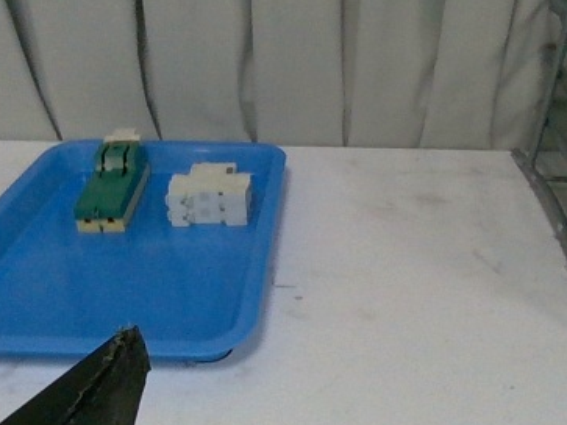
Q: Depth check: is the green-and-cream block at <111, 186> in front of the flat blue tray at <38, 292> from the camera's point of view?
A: no
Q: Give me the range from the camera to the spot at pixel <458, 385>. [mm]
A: 431
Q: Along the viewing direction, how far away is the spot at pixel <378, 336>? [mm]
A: 474
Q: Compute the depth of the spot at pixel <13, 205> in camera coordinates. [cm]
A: 60.3
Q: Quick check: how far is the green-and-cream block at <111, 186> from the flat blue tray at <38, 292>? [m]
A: 0.134
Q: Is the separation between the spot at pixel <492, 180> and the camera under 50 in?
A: yes
